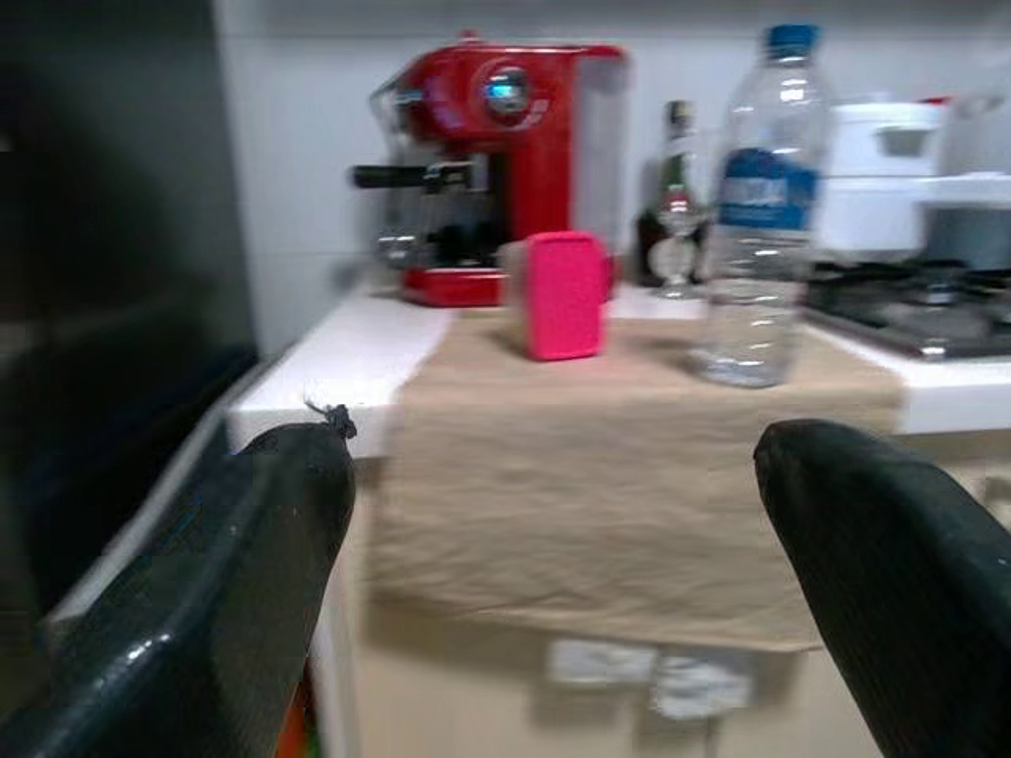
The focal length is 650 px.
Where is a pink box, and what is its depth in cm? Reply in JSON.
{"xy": [566, 283], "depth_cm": 46.4}
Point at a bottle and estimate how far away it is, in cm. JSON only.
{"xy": [777, 122], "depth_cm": 36.5}
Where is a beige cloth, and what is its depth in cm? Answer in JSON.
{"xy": [577, 496], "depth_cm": 40.2}
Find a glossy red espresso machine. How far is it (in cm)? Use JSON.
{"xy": [514, 125], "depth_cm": 66.8}
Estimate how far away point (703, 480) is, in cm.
41.0
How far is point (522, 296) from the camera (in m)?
0.473
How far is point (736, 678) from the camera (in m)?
0.467
